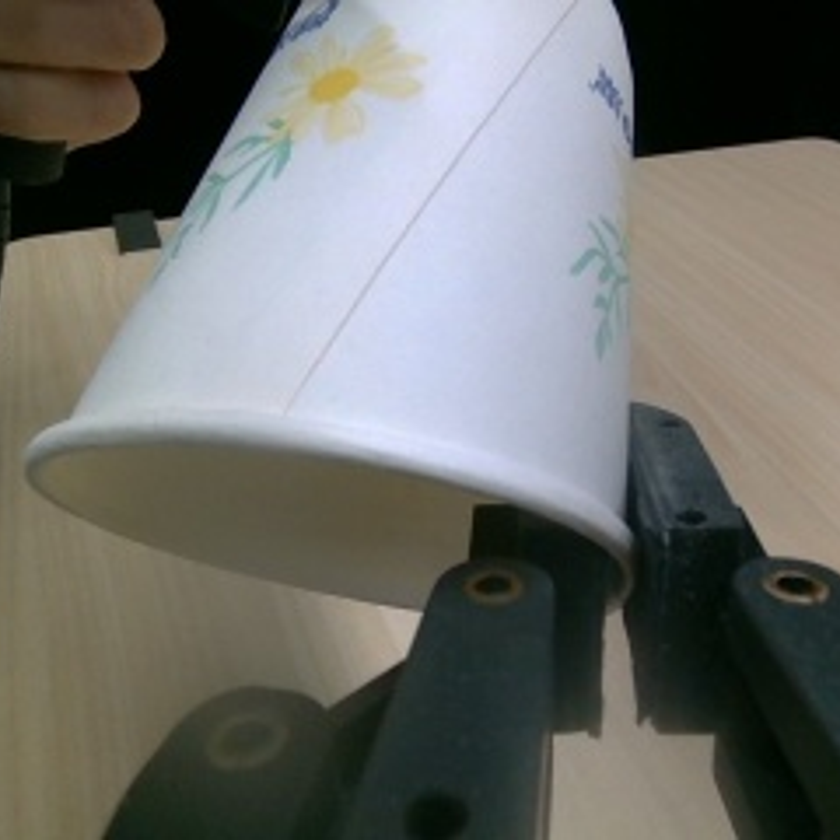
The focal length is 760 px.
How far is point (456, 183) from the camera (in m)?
0.083
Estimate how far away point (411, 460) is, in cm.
6.9
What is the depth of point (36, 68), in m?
0.158
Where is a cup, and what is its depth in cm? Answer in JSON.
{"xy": [358, 379], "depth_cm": 7.1}
